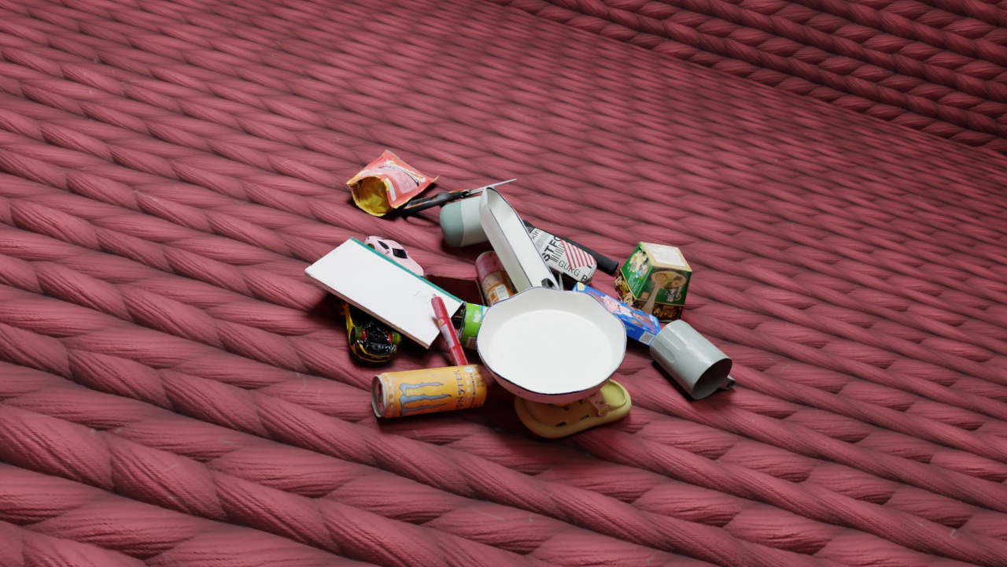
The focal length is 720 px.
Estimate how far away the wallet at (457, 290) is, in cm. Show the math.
Opposite edges: (426, 274), (459, 327)
Physical span ~ 10.1 cm
Span in the image = sqrt((459 - 426)**2 + (327 - 274)**2) = 62 px
Distance from the camera = focal length * physical span / span in the image = 720 * 10.1 / 62 = 117.3 cm
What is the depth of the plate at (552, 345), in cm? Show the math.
Opposite edges: (477, 345), (626, 345)
Physical span ~ 20.5 cm
Span in the image = 626 - 477 = 149 px
Distance from the camera = focal length * physical span / span in the image = 720 * 20.5 / 149 = 99.1 cm
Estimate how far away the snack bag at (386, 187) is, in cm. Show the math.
Opposite edges: (346, 183), (436, 178)
Physical span ~ 17.5 cm
Span in the image = sqrt((436 - 346)**2 + (183 - 178)**2) = 90 px
Distance from the camera = focal length * physical span / span in the image = 720 * 17.5 / 90 = 140.0 cm
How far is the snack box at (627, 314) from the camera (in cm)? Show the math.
Opposite edges: (572, 289), (659, 330)
Physical span ~ 16.2 cm
Span in the image = sqrt((659 - 572)**2 + (330 - 289)**2) = 96 px
Distance from the camera = focal length * physical span / span in the image = 720 * 16.2 / 96 = 121.5 cm
